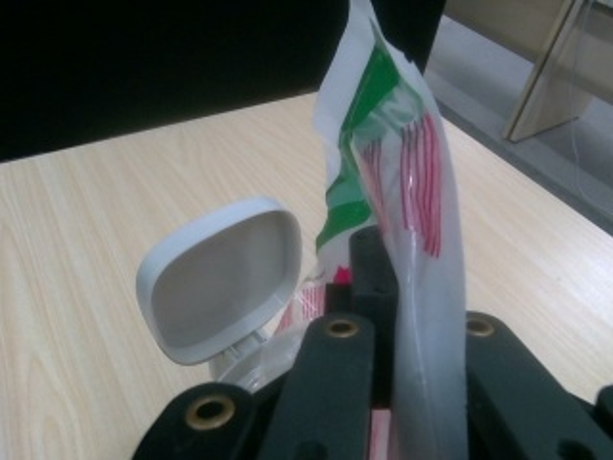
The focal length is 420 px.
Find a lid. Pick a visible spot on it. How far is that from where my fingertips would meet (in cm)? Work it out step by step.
Where the fingertips would meet: pixel (377, 254), depth ≈ 11.2 cm
Lid: pixel (219, 273), depth ≈ 17.5 cm
Forward = object depth − fingertip depth = 17.5 − 11.2 = 6.3 cm
Right of the fingertips ≈ -6.1 cm
Down from the fingertips ≈ 1.2 cm
Straight-line distance = √(forward² + right² + down²) = √(6.3² + (-6.1)² + 1.2²) = 8.9 cm
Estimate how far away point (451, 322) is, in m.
0.069
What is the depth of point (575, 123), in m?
2.085
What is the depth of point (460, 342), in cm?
6.8
